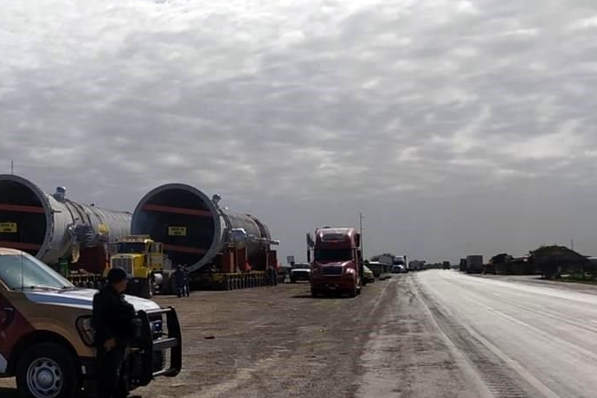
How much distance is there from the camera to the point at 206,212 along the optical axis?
47361 millimetres

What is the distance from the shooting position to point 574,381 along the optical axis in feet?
38.4

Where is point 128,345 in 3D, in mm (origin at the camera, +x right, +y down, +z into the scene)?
(-1729, 1492, 8480)

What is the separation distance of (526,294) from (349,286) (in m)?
8.94

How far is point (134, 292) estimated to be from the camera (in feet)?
116

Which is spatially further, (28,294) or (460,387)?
(460,387)

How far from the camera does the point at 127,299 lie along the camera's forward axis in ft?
32.9

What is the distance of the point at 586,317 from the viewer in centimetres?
2502

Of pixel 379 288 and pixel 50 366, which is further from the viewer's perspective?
pixel 379 288

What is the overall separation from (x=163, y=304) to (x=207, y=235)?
45.8 ft

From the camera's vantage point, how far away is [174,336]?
404 inches

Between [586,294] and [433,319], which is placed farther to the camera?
[586,294]

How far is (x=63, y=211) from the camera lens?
37065 mm

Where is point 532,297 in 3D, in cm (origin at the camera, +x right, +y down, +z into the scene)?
(1088, 458, 3945)

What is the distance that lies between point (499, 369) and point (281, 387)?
3.91 meters

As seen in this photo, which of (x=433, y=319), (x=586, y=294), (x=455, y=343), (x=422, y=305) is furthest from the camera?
(x=586, y=294)

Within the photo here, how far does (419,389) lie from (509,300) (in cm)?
2641

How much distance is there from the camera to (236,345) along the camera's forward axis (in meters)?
17.4

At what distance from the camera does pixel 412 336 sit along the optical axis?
19510 millimetres

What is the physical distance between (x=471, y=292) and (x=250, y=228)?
16.3m

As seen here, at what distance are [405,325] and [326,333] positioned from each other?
10.4ft

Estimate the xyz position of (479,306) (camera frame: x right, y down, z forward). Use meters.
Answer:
(6.82, 4.06, 31.85)

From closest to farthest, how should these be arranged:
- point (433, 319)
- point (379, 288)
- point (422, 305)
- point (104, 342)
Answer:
point (104, 342), point (433, 319), point (422, 305), point (379, 288)
